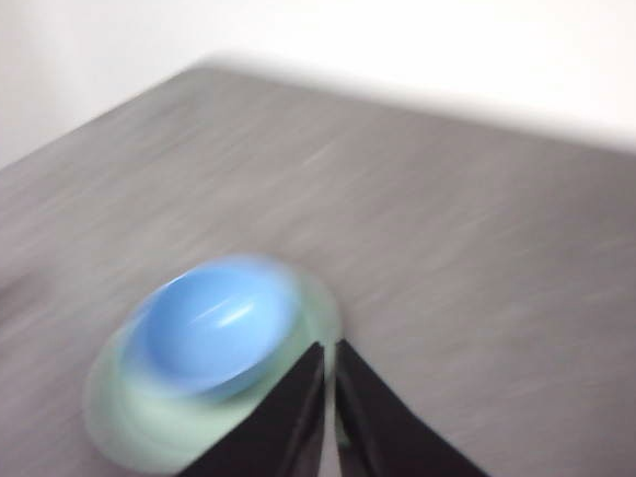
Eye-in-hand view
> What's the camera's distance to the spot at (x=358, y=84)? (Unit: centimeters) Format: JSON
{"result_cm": 82.7}
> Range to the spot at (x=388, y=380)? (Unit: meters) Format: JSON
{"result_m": 0.426}
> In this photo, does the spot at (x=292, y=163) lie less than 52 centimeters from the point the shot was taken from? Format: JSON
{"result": false}
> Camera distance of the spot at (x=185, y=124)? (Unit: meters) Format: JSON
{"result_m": 0.823}
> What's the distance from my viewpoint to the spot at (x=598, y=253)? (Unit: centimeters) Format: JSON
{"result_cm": 51.2}
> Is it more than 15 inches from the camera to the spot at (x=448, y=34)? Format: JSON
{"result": true}
